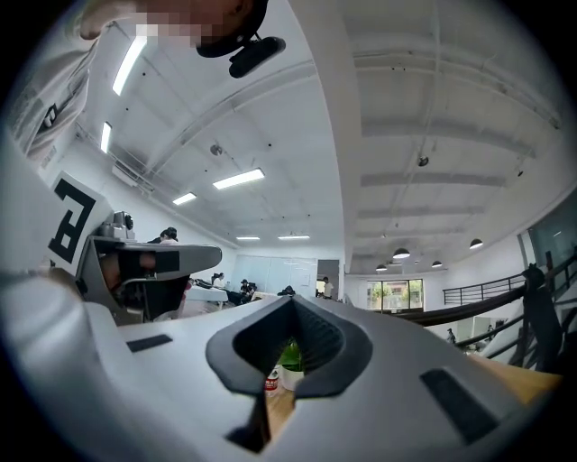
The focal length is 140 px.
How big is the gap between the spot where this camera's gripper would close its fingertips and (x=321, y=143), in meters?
2.93

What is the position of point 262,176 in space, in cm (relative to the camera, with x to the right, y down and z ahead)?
(-48.2, -92.3, 224.4)

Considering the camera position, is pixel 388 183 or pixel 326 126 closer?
pixel 326 126

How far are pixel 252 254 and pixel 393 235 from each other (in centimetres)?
642.9

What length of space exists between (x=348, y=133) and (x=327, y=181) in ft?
8.56

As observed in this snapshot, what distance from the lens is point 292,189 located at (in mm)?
3748

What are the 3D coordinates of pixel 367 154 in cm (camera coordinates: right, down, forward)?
(158.5, -156.1, 241.7)

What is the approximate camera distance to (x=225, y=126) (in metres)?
2.16

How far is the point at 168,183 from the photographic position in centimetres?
392.8

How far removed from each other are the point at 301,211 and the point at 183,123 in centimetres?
407.9

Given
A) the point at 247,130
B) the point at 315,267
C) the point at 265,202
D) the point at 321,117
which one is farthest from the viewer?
the point at 315,267

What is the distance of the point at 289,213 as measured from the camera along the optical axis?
500.0cm

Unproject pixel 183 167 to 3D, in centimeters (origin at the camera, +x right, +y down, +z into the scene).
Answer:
(-314.1, -183.5, 320.3)

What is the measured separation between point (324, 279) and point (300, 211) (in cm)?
305.7

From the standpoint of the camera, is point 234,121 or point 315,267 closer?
point 234,121

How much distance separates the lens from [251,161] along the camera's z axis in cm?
298.8

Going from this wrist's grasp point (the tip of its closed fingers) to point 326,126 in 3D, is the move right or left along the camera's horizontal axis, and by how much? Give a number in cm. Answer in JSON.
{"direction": "right", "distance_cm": 64.1}

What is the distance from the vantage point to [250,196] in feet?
14.09

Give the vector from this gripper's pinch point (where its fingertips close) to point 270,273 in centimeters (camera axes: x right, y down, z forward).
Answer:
(-91.6, 189.2, 578.1)

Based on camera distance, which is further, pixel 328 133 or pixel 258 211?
pixel 258 211

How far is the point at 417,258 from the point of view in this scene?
5.06 meters

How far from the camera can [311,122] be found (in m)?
2.01

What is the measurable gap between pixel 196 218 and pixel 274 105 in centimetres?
542.4

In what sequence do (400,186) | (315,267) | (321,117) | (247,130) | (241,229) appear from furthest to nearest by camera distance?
(241,229), (315,267), (400,186), (247,130), (321,117)

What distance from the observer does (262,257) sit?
637.3cm

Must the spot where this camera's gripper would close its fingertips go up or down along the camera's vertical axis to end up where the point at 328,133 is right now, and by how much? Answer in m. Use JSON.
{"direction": "up", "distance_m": 1.822}

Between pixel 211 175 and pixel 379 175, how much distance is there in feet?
14.69
